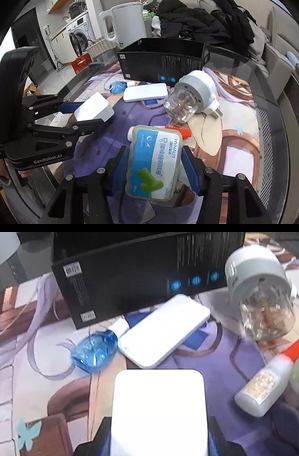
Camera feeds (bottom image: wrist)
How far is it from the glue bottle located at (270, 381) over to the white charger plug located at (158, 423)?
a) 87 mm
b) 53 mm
a) 87 mm
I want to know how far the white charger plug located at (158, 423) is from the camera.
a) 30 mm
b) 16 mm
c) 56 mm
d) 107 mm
d) 107 mm
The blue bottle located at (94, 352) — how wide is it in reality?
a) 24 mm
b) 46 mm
a) 24 mm
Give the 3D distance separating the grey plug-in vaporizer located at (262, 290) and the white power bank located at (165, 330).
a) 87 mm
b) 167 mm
a) 87 mm
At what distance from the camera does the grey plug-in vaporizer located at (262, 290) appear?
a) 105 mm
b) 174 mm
b) 174 mm
